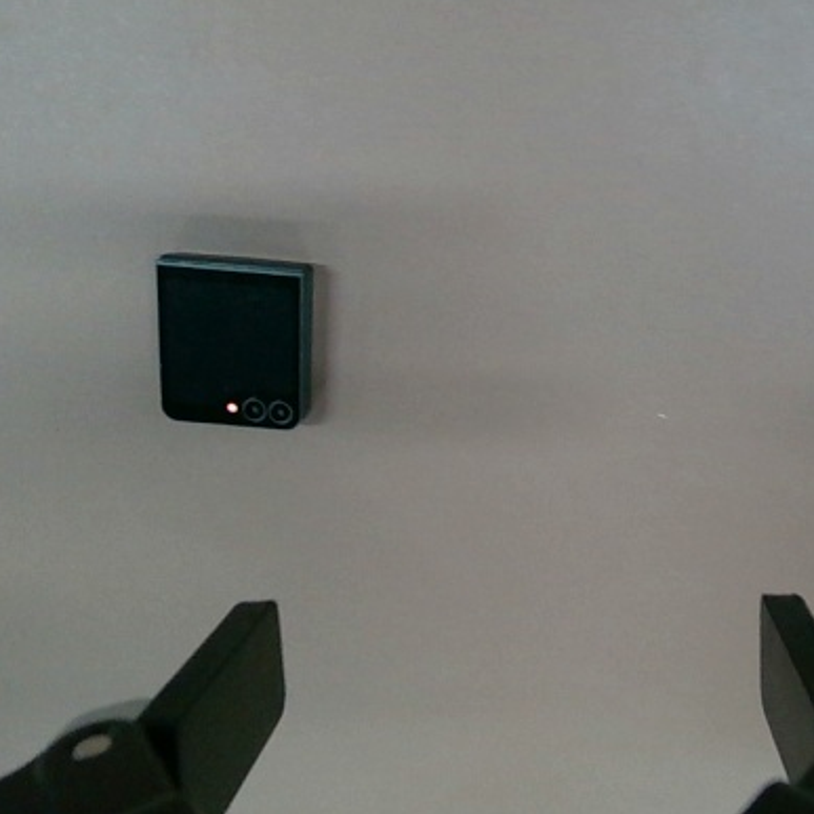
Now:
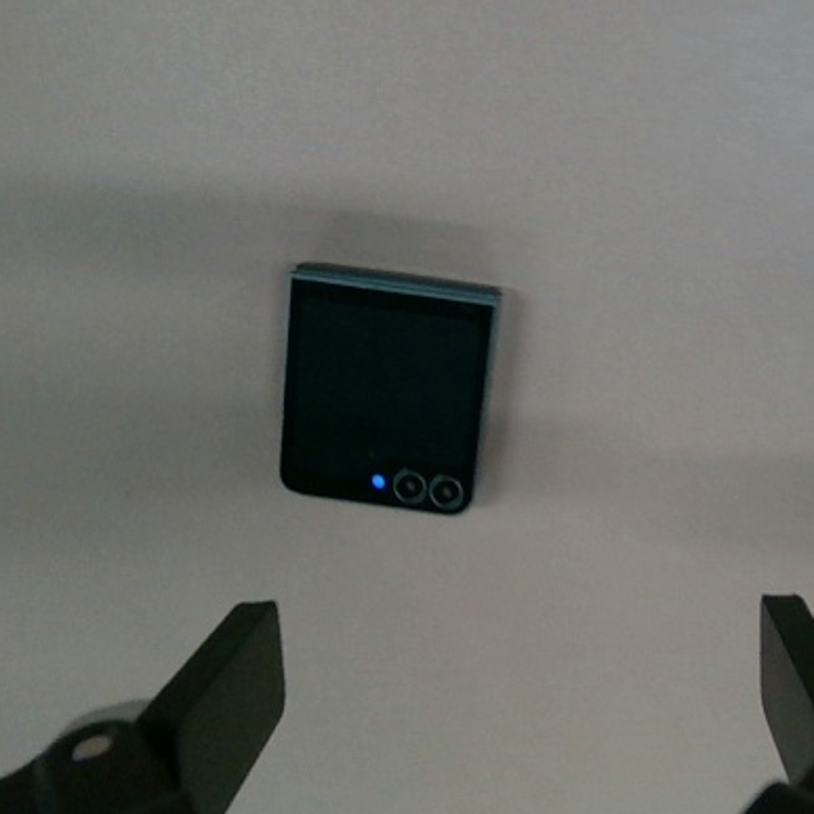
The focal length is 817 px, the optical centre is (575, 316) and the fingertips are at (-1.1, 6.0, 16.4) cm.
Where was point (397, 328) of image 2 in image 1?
[234, 296]
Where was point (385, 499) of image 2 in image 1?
[238, 420]
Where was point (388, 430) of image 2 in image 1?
[236, 370]
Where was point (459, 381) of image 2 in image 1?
[282, 332]
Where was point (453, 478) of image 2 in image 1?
[284, 402]
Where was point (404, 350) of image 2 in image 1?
[241, 311]
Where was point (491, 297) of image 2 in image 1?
[300, 271]
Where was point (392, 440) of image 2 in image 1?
[239, 378]
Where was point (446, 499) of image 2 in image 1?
[281, 417]
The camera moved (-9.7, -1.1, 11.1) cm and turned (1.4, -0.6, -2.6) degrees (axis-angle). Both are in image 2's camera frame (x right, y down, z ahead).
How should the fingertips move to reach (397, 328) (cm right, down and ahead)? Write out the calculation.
In image 1: (234, 296)
Lens distortion: small
Without the rotation = (234, 296) rotated by (-1.4, 0.6, 2.6) degrees = (245, 301)
Shift in x = 245 - 397 = -152 px
Pixels from centre = 245 - 575 = -330 px
Depth = (focal length * move right - pixels from centre * move ahead) / shift = (817 * (-9.7) - (-330) * 11.1) / (-152) = (-7924.9 - (-3663)) / (-152) = -4261.9 / (-152) = 28.0 cm
Right of the camera = (x - centre x) * depth / focal length = (397 - 575) * 28.0 / 817 = -6.1 cm
Down from the camera = (y - centre y) * depth / focal length = (328 - 316) * 28.0 / 817 = 0.4 cm
Offset = (right, down, depth) - fingertips = (-6.1, 0.4, 28.0) - (-1.1, 6.0, 16.4) = (-5.0, -5.6, 11.6) cm
Would closing now pinch that exact spot? no
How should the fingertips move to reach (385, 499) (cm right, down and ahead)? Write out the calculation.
In image 1: (238, 420)
Lens distortion: small
Without the rotation = (238, 420) rotated by (-1.4, 0.6, 2.6) degrees = (242, 425)
Shift in x = 242 - 385 = -143 px
Pixels from centre = 242 - 575 = -333 px
Depth = (focal length * move right - pixels from centre * move ahead) / shift = (817 * (-9.7) - (-333) * 11.1) / (-143) = (-7924.9 - (-3696.3)) / (-143) = -4228.6 / (-143) = 29.6 cm
Right of the camera = (x - centre x) * depth / focal length = (385 - 575) * 29.6 / 817 = -6.9 cm
Down from the camera = (y - centre y) * depth / focal length = (499 - 316) * 29.6 / 817 = 6.6 cm
Offset = (right, down, depth) - fingertips = (-6.9, 6.6, 29.6) - (-1.1, 6.0, 16.4) = (-5.8, 0.6, 13.2) cm
Would closing now pinch that exact spot? no
